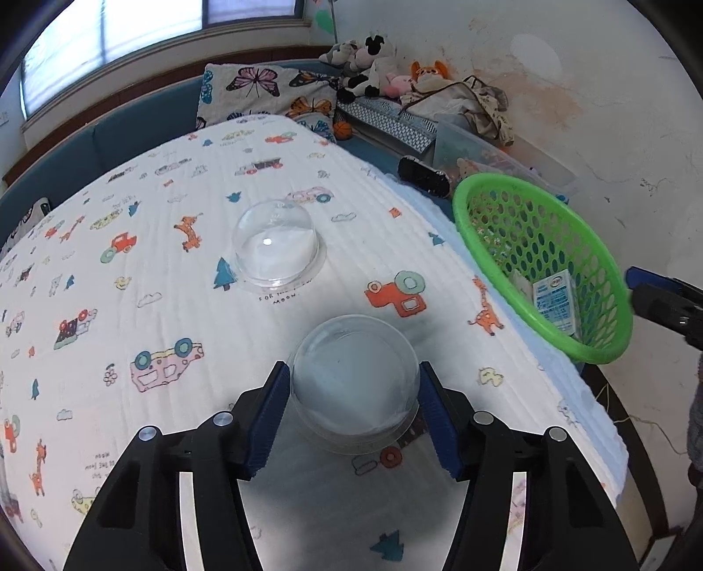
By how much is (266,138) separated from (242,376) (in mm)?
326

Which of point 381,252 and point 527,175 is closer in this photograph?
point 381,252

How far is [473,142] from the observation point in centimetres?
57.5

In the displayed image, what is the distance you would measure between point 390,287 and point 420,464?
0.11 m

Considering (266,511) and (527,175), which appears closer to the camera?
(266,511)

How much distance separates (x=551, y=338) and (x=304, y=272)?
18.8cm

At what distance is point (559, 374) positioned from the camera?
0.15 m

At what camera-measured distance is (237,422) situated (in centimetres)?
7.2

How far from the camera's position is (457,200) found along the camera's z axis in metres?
0.24

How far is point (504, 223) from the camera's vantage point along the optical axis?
1.138 feet

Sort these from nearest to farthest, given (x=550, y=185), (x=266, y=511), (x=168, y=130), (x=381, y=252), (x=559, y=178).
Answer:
(x=266, y=511) < (x=381, y=252) < (x=550, y=185) < (x=559, y=178) < (x=168, y=130)

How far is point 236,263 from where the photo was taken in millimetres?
179

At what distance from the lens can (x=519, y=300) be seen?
174mm

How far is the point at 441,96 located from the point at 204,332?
104.4 cm

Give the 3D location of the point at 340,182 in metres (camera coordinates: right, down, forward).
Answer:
(-0.010, -0.114, 0.249)

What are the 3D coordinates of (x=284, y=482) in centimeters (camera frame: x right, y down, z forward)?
(-3.1, 8.7, 10.4)

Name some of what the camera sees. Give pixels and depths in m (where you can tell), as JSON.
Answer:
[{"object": "worktop", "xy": [154, 272], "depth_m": 0.168}, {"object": "clear plastic dome", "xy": [353, 374]}]

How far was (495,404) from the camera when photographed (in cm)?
13.4
